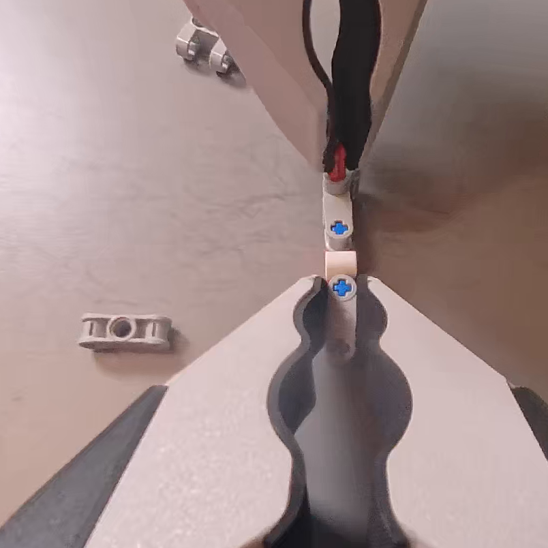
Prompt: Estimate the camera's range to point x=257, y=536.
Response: about 6.7cm

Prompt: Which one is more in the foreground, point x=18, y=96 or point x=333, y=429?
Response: point x=333, y=429

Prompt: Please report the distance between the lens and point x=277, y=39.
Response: about 11.5cm

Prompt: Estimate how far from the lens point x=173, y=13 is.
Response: about 20.3cm

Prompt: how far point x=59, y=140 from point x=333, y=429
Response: about 12.1cm

